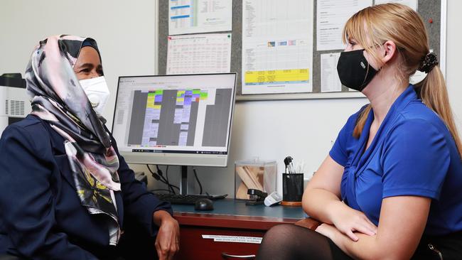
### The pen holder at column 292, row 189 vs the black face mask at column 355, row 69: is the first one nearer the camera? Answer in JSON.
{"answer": false}

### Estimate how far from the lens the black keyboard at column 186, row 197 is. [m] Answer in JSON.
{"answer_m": 3.100}

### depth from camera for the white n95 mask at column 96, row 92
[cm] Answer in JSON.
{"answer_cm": 269.7}

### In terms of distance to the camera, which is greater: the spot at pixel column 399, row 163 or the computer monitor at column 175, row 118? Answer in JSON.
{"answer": "computer monitor at column 175, row 118"}

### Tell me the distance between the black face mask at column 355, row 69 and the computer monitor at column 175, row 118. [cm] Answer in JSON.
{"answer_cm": 93.8}

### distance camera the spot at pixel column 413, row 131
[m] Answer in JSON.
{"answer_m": 2.299}

